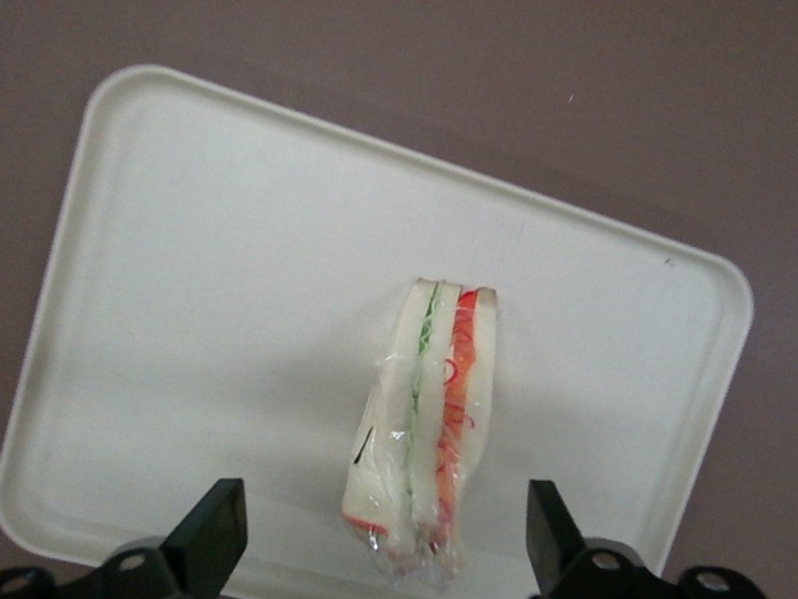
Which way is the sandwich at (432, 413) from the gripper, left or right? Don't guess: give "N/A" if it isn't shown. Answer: Right
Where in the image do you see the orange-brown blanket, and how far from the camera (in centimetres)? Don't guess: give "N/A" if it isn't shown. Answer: N/A
